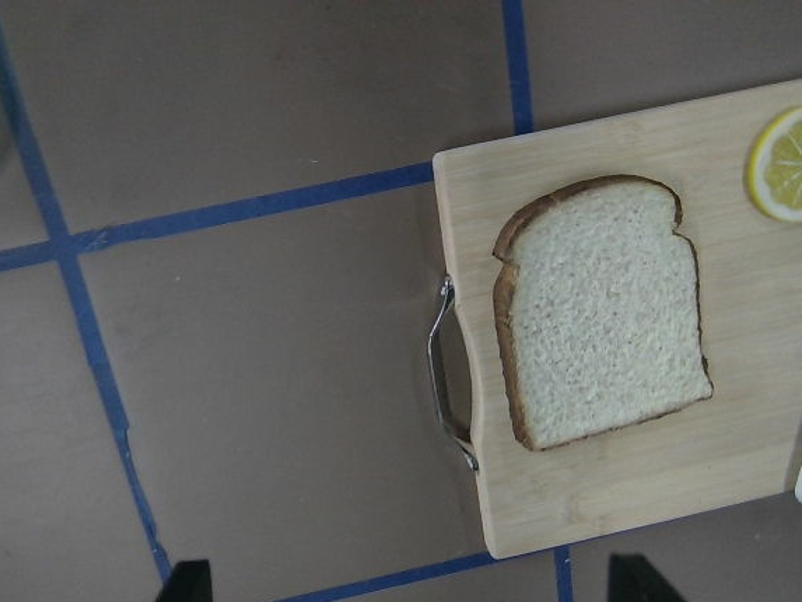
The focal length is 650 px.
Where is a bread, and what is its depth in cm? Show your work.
Pixel: (598, 286)
Opposite edges: (578, 183), (617, 426)
Size in pixels = sqrt((617 - 578)^2 + (426 - 183)^2) = 246 px
Actual size ≈ 13.5 cm
Depth = focal length * actual size / size in pixels = 650 * 13.5 / 246 = 35.7 cm
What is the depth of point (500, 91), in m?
0.322
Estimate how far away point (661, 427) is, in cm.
37.6
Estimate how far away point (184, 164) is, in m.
0.316
